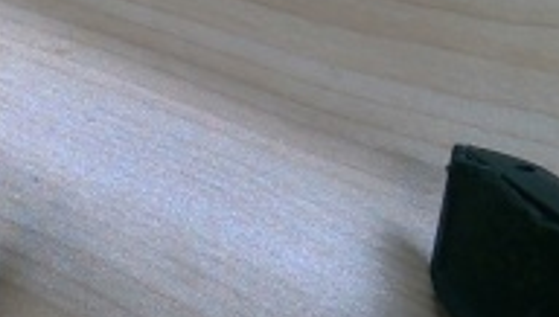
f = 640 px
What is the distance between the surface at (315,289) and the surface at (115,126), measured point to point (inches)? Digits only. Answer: 1.8
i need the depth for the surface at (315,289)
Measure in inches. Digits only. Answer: 4.2
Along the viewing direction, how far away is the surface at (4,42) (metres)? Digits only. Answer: 0.118
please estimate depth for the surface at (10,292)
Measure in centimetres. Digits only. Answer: 9.6
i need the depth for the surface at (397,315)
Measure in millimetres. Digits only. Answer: 106
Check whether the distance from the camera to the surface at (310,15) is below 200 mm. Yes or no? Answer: Yes
